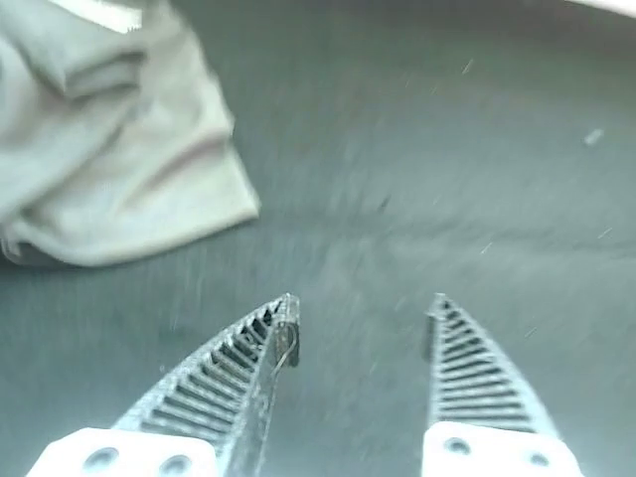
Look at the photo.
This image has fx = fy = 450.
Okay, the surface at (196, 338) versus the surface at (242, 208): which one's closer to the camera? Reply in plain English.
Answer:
The closer one is the surface at (196, 338).
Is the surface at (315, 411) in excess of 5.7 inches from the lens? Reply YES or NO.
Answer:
YES
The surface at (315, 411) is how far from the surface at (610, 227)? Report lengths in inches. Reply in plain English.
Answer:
Straight line: 9.6 inches.
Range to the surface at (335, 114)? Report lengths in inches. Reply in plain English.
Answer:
Roughly 11.1 inches.
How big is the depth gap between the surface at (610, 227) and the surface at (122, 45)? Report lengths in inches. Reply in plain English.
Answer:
Around 3.1 inches deeper.
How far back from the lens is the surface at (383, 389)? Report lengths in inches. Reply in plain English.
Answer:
8.4 inches from the camera.
